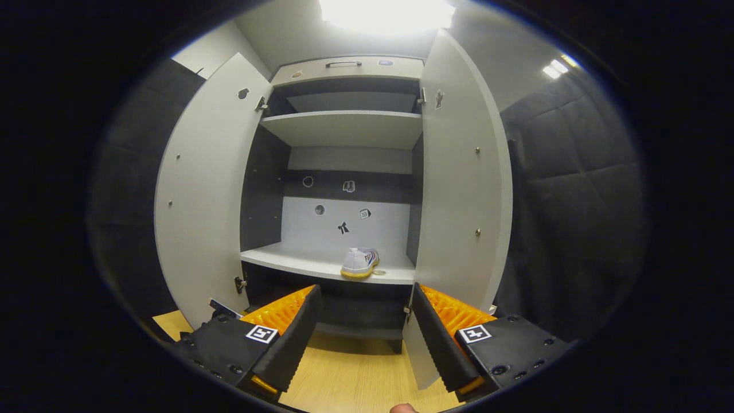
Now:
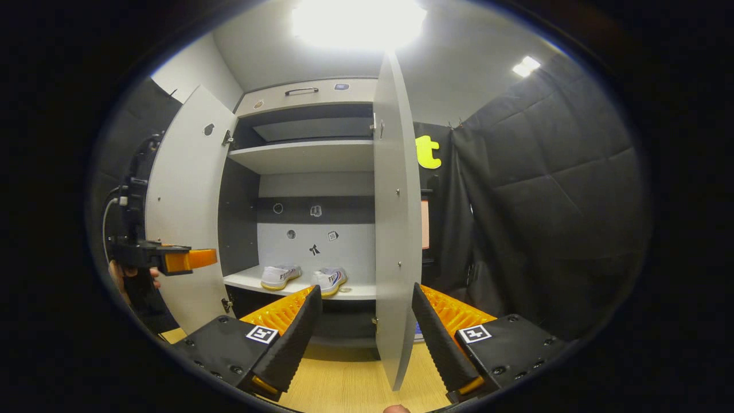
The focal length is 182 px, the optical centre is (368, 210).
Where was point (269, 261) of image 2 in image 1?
[293, 238]
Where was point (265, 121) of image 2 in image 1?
[301, 92]
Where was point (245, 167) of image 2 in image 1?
[277, 137]
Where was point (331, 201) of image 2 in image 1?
[365, 177]
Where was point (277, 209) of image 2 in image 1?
[306, 182]
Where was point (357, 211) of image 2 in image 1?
[393, 189]
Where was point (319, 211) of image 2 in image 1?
[352, 187]
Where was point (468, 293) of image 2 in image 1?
hidden
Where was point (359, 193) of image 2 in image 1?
[395, 170]
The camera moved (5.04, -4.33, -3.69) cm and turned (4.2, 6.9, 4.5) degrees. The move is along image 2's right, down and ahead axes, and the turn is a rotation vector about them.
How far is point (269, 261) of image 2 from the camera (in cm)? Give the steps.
Match in image 1: (293, 238)
Lens distortion: too large to triangulate
Depth: about 65.6 cm
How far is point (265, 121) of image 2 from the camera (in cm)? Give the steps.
Match in image 1: (301, 92)
Lens distortion: too large to triangulate
Depth: about 48.9 cm
